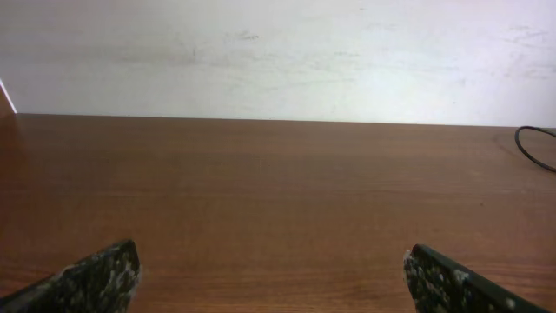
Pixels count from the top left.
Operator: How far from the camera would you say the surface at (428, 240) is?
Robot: Roughly 33.2 centimetres from the viewpoint.
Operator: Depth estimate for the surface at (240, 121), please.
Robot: Approximately 61.4 centimetres.
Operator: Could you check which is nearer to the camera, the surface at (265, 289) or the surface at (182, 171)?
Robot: That would be the surface at (265, 289).
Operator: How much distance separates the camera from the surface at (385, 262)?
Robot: Roughly 30.2 centimetres from the viewpoint.
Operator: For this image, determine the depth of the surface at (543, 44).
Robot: Looks like 55.2 centimetres.
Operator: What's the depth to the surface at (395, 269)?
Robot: About 29.5 centimetres.
